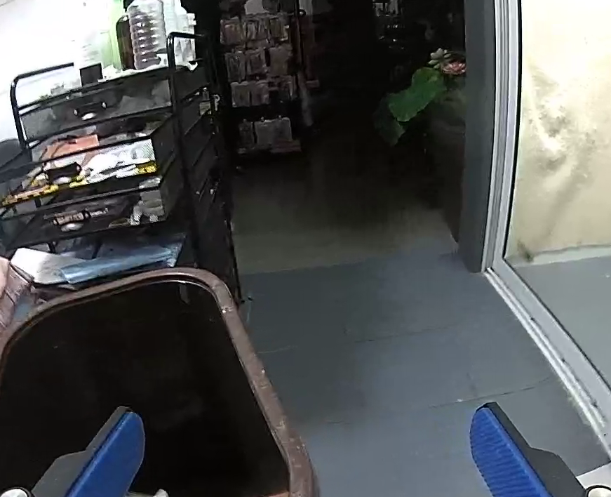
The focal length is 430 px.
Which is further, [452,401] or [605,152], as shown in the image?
[605,152]

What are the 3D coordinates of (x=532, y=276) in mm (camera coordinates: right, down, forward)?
(790, 83, 1356)

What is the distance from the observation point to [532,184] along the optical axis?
131.7cm

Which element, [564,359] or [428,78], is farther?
[428,78]

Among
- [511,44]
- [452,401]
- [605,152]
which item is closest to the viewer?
[452,401]

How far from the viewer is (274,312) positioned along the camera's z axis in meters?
1.425

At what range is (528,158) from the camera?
1.279 metres

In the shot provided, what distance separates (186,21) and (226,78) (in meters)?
2.321

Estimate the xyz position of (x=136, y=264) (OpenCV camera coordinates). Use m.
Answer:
(-0.305, 0.025, 0.739)

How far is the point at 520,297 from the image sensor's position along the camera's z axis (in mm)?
1289

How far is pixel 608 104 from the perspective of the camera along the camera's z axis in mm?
1209

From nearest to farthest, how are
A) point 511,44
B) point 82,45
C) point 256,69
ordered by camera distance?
point 82,45 < point 511,44 < point 256,69

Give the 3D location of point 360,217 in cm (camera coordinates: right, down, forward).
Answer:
(26.6, -15.1, 209.9)

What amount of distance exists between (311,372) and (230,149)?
2346 millimetres

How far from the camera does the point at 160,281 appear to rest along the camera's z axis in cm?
37.1

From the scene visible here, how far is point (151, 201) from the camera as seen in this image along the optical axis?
668 millimetres

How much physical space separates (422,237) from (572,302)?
0.761 metres

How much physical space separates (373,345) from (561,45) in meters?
1.151

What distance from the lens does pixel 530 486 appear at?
0.232ft

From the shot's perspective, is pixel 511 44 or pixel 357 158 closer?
pixel 511 44

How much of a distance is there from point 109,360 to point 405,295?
1.195 metres

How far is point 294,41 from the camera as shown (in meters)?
2.966

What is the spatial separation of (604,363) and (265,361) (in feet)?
3.206
